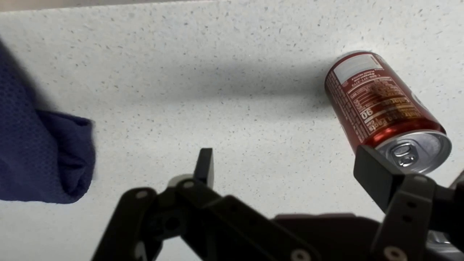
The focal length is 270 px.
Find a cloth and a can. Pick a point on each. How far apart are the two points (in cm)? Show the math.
Cloth: at (47, 151), depth ≈ 25.6 cm
Can: at (389, 122), depth ≈ 17.3 cm
Difference in the image plane ≈ 28.2 cm
Depth difference = 25.6 - 17.3 = 8.3 cm
Total distance = √(difference in the image plane² + depth difference²) = √(28.2² + 8.3²) = 29.4 cm
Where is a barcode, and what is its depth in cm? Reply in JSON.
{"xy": [361, 62], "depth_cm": 22.2}
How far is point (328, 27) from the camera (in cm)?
22.0
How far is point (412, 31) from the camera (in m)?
0.221
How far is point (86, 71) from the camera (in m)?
0.248
